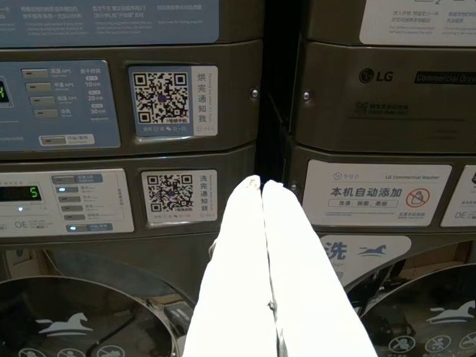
**Question:** Let me know whether the QR label at pixel (179, 191) exceeds 20 centimetres in width. (Y/N)
**Answer:** N.

**Question:** Tell me the distance from the camera to the QR label at pixel (179, 191).
**Answer:** 54.6 centimetres.

